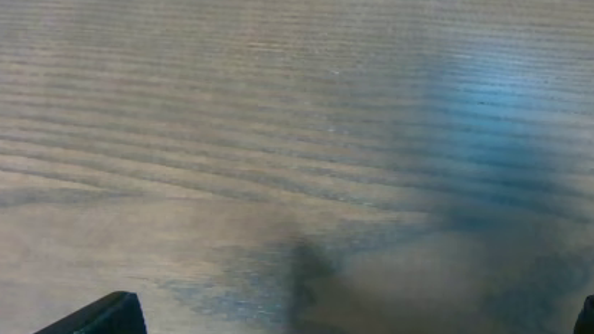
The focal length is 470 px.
Let me know the depth of the surface at (316, 100). [cm] No need to be exact. Just the number. Answer: 21
What depth does the camera see the surface at (254, 297) at, in cm? No need to be exact. Just the number. Answer: 18
Compute the norm of the vector from the surface at (398, 100) to the surface at (189, 187). [cm] No need to be exact. Just the number. Answer: 10
How far off is the surface at (398, 100) from whoever took this picture, in cm? No need to be exact. Just the number. Answer: 21
Given the surface at (43, 12) and the surface at (501, 6), return the one closer to the camera. Answer: surface at (501, 6)
